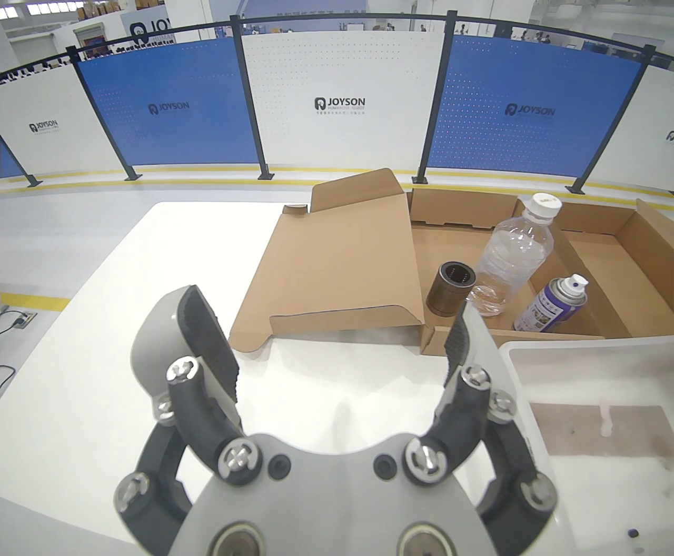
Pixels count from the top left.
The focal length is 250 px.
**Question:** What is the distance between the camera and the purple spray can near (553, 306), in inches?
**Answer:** 11.4 in

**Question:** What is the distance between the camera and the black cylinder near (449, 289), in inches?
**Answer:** 13.2 in

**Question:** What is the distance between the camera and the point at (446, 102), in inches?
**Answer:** 74.9 in

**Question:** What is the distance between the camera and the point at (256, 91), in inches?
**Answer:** 77.9 in

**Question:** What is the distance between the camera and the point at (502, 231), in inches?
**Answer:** 11.8 in

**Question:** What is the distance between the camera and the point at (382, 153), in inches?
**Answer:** 88.8 in

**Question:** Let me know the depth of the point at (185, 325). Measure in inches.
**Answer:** 3.6 in

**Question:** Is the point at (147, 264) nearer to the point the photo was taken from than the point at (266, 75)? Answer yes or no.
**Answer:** yes

